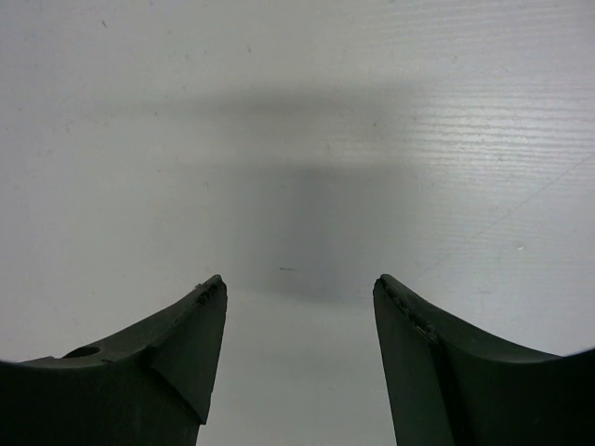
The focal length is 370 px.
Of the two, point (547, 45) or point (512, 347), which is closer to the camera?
point (512, 347)

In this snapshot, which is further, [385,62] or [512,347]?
[385,62]

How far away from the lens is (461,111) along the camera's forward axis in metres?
0.21

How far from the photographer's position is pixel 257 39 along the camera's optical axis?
224 millimetres

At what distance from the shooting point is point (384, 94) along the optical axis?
0.21 metres

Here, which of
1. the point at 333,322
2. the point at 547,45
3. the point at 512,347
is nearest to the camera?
the point at 512,347

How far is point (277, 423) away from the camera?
0.29m

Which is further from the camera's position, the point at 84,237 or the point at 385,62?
the point at 84,237

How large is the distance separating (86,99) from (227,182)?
120 mm

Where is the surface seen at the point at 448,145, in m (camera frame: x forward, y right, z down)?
(0.214, 0.087, -0.048)

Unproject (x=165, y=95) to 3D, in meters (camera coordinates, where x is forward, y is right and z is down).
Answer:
(0.246, -0.093, -0.089)

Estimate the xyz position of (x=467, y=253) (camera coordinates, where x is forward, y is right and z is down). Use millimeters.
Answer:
(228, 104, 17)

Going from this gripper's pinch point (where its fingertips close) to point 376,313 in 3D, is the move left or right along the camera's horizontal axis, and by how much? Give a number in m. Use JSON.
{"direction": "right", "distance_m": 0.031}

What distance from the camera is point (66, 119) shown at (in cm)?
26.8

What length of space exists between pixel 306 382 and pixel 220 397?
0.08 metres

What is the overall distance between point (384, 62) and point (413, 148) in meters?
0.05

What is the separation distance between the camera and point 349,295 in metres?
0.25

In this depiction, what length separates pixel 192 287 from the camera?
27.9cm

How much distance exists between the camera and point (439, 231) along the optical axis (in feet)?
0.75

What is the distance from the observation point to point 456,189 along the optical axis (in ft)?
0.72

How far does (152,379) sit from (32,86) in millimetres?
291

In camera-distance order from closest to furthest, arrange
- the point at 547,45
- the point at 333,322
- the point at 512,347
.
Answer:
the point at 512,347
the point at 547,45
the point at 333,322

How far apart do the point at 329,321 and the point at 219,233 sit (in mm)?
100

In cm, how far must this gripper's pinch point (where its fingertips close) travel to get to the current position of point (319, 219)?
10.0

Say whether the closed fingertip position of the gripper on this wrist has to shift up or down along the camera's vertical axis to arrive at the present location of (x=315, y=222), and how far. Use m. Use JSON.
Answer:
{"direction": "up", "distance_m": 0.026}

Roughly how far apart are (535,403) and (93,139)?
0.30 m

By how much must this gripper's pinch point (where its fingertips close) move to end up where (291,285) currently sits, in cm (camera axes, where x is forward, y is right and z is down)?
(11.2, -0.5, 1.9)
